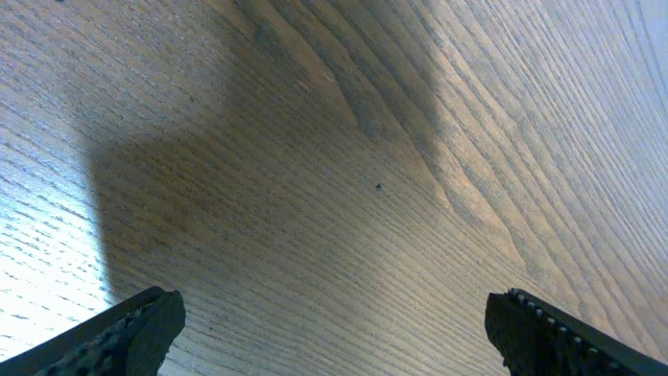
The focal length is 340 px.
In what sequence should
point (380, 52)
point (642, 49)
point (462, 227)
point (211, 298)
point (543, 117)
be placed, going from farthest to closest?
point (642, 49)
point (543, 117)
point (462, 227)
point (380, 52)
point (211, 298)

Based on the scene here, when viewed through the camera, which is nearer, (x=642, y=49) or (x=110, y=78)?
(x=110, y=78)

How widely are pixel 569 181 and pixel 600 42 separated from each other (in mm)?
103

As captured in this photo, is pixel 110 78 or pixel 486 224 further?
pixel 486 224

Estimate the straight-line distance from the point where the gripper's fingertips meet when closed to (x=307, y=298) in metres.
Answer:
0.069

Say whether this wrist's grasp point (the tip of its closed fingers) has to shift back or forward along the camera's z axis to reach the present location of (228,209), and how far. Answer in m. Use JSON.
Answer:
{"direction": "forward", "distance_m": 0.045}

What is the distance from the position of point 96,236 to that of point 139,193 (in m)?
0.021

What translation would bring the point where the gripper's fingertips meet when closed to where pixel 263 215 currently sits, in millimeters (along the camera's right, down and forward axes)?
(-30, -22, 52)

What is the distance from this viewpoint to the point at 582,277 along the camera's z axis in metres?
0.264

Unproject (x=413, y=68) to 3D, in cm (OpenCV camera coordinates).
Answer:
(4.0, -6.2, 17.4)

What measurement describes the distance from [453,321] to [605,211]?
17.0 centimetres

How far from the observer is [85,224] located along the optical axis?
11.9cm

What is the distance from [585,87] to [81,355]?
0.305m

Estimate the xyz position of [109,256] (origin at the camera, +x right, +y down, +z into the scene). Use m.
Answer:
(-0.083, 0.025, 0.123)

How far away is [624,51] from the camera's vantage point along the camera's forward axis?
0.258m

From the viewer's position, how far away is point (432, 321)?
197 millimetres

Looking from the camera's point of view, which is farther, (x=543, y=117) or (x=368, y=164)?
(x=543, y=117)

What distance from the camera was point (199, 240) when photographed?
0.447ft

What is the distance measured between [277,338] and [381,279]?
0.060 meters

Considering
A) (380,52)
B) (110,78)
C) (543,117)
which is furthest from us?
(543,117)

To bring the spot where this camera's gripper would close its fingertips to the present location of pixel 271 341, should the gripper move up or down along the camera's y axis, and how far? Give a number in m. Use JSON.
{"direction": "down", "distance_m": 0.036}

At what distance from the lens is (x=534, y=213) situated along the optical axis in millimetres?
229

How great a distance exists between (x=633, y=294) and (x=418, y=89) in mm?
298

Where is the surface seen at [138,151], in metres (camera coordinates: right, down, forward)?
(-0.073, -0.013, 0.124)

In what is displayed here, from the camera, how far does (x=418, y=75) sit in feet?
0.574

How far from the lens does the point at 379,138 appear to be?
0.168 metres

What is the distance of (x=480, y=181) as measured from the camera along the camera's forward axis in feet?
0.665
